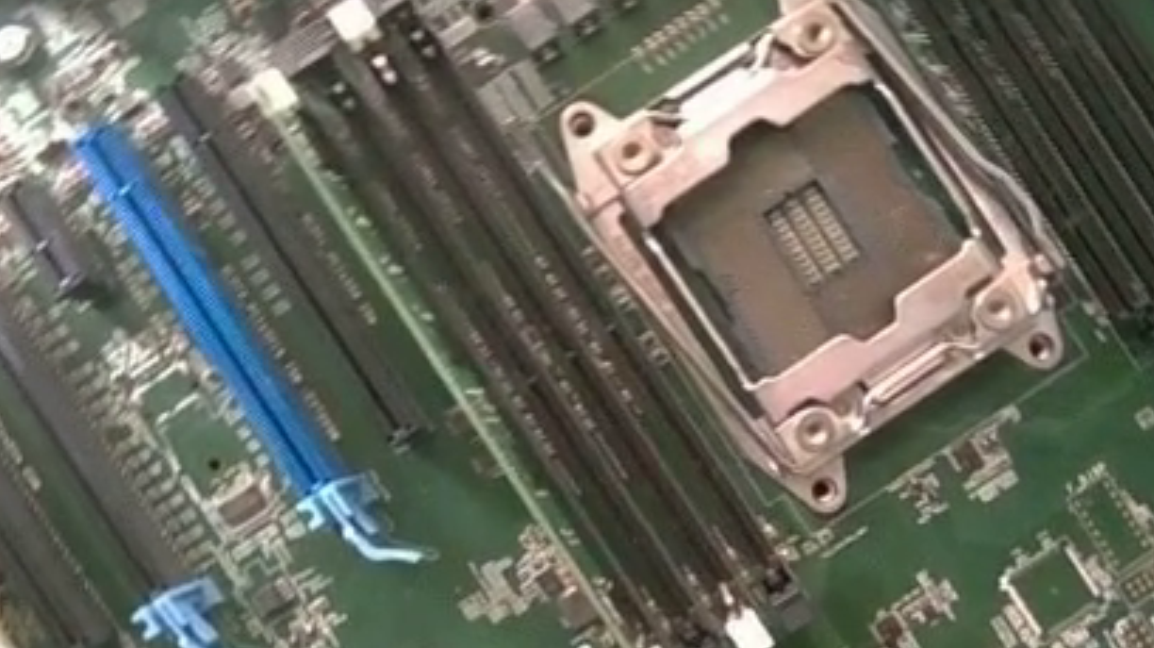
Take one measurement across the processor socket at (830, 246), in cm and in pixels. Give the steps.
True size ≈ 8.3 cm
Opposite edges: (708, 70), (931, 391)
Size in pixels = √((931 − 708)² + (391 − 70)²) = 391 px
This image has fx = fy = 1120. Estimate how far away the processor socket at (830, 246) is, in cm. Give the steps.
Distance from the camera = focal length × true size ÷ size in pixels = 1120 × 8.3 ÷ 391 = 23.8 cm
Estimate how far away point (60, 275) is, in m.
0.229
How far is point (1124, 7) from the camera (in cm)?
24.0
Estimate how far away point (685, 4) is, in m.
0.240
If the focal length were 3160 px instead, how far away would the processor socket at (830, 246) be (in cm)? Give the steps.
Distance from the camera = focal length × true size ÷ size in pixels = 3160 × 8.3 ÷ 391 = 67.1 cm
